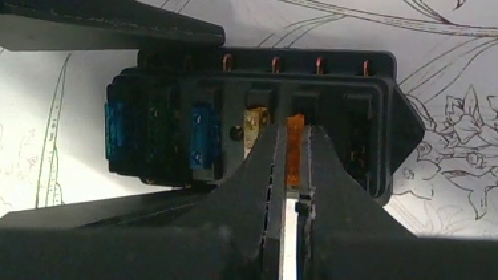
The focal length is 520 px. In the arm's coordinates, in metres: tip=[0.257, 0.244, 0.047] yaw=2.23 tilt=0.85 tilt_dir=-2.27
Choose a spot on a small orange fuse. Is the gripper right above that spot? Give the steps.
Small orange fuse: pixel (296, 122)
Where the gripper would land: (309, 120)
Error right in the picture ≈ 0.006 m (measured in the arm's xy plane; from this camera angle, the point appears left of the landing spot)
Error up in the picture ≈ 0.006 m
Picture right, in the arm's axes = (cos(yaw), sin(yaw)) = (cos(2.23), sin(2.23)) = (-0.612, 0.790)
Picture up, in the arm's axes = (-sin(yaw), cos(yaw)) = (-0.790, -0.612)
Move = error right · picture right + error up · picture up = 0.006 · (-0.612, 0.790) + 0.006 · (-0.790, -0.612) = (-0.008, 0.001) m
New position = tip + move = (0.257, 0.244) + (-0.008, 0.001) = (0.249, 0.245) m
Distance to move = √((-0.008)² + 0.001²) = 0.008 m
Lined up (within 0.02 m)? 0.008 < 0.02, so yes
